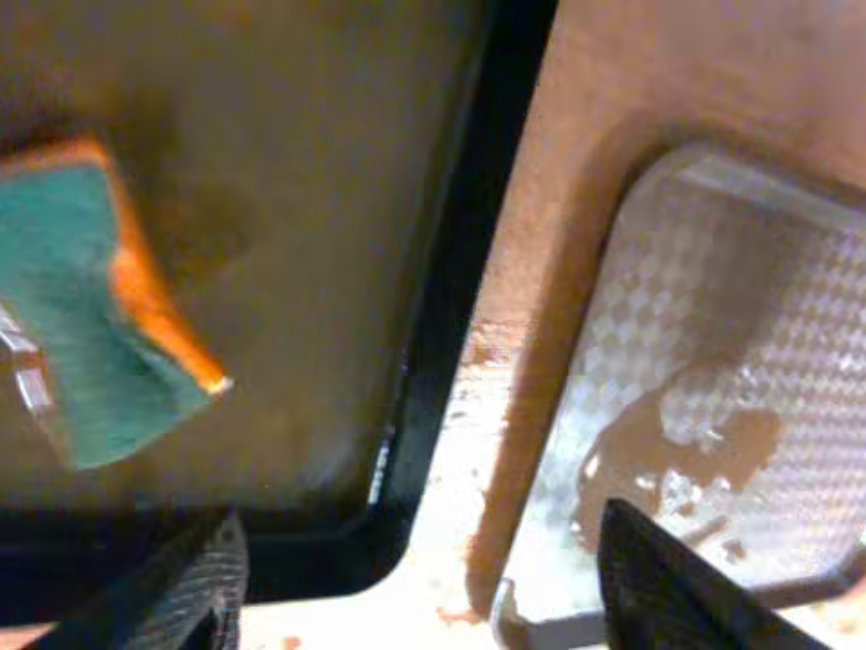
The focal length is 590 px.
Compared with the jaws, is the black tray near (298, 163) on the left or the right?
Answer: Left.
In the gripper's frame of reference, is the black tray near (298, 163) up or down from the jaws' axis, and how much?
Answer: Up by 1.2 in.
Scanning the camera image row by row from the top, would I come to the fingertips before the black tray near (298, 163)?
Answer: No.
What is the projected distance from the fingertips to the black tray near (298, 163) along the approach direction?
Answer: 5.9 in.
